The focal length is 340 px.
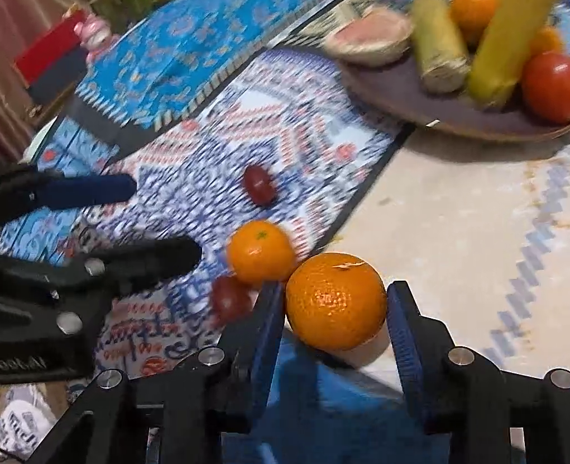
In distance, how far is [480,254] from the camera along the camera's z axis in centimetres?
15.1

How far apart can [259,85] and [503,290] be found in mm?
232

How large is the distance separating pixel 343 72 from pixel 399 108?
0.183ft

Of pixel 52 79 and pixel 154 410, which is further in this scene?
pixel 52 79

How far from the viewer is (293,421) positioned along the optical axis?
130mm

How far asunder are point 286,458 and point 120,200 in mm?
151

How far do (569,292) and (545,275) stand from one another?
1.7 cm

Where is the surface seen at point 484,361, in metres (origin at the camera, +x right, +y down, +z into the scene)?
(0.047, 0.032, 0.069)

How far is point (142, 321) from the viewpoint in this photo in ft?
0.560

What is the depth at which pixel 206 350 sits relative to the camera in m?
0.084

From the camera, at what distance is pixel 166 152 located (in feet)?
0.830

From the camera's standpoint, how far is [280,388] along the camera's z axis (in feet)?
0.461

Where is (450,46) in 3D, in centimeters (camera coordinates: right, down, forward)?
(10.7, -12.3, 18.6)

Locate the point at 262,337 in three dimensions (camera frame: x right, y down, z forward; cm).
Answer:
(-0.7, 2.9, 9.1)

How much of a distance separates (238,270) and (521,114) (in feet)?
0.671

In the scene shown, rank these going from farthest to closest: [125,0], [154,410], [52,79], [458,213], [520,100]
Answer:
[125,0]
[52,79]
[520,100]
[458,213]
[154,410]

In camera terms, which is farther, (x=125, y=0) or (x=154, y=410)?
(x=125, y=0)

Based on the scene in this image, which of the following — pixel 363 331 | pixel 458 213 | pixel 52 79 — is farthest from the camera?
pixel 52 79

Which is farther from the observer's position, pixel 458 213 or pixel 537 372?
pixel 458 213

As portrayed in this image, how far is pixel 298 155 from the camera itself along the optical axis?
0.216 m

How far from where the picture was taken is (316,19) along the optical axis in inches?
12.35

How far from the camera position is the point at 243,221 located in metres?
0.201

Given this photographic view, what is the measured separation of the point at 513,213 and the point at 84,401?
19.8 centimetres
